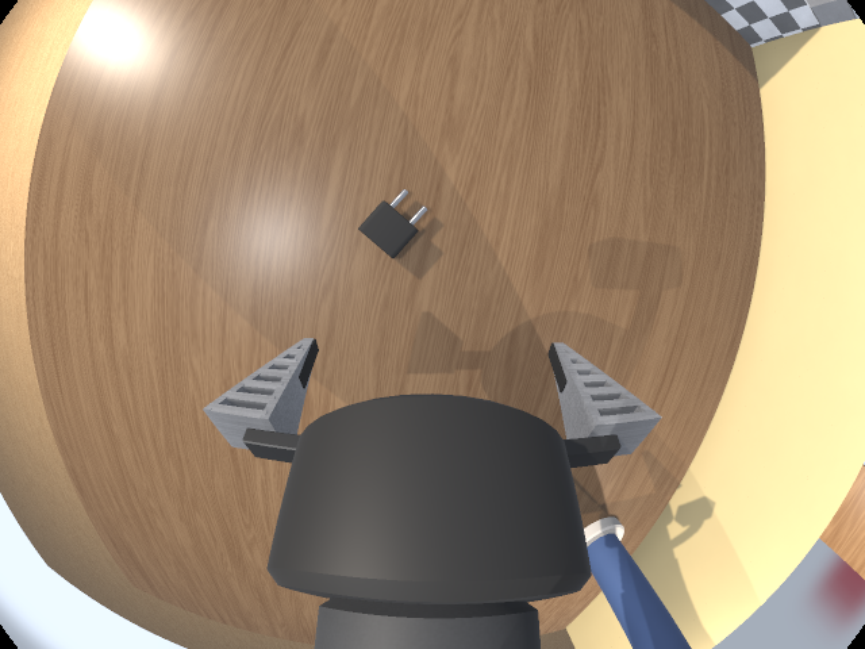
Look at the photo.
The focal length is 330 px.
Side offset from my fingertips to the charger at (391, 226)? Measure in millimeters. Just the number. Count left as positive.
+31

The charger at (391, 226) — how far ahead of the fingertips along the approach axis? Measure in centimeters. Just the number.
11.7

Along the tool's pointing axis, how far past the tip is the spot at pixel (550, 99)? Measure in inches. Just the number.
7.8

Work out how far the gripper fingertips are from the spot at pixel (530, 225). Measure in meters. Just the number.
0.165

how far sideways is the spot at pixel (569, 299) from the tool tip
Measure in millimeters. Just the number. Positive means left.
-119

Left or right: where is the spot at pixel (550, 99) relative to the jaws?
right

